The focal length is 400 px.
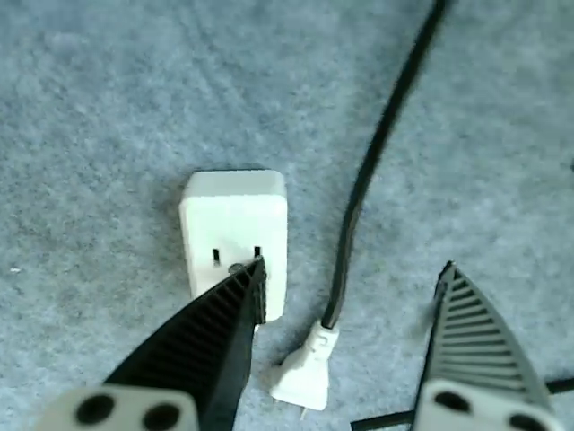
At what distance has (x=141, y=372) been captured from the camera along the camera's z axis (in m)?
0.084

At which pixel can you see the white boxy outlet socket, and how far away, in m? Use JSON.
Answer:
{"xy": [234, 221], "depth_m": 0.120}

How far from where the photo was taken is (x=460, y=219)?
129 mm

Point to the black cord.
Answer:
(369, 165)

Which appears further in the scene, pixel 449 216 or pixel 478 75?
pixel 449 216

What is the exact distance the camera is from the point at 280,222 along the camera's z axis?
0.394 feet

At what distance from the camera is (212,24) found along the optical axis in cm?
10.6

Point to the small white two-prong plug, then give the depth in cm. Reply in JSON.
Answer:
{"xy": [300, 376], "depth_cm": 15.5}

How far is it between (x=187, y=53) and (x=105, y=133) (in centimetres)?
3.6

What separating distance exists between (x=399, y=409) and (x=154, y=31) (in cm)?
17.1

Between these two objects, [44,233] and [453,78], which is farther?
[44,233]

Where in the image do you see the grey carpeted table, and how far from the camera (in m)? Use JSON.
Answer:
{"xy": [90, 91], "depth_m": 0.117}

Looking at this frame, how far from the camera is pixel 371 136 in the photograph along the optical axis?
11.8 cm

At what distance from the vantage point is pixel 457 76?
108 millimetres

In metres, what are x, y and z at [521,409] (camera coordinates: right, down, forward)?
(0.040, 0.033, 0.070)

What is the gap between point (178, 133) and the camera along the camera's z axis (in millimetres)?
122

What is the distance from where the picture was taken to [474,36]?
0.338 feet

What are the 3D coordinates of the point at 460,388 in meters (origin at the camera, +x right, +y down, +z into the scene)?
(0.032, 0.032, 0.075)

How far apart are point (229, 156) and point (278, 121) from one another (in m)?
0.019

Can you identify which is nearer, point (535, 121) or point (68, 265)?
point (535, 121)

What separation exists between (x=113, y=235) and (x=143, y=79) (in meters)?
0.057
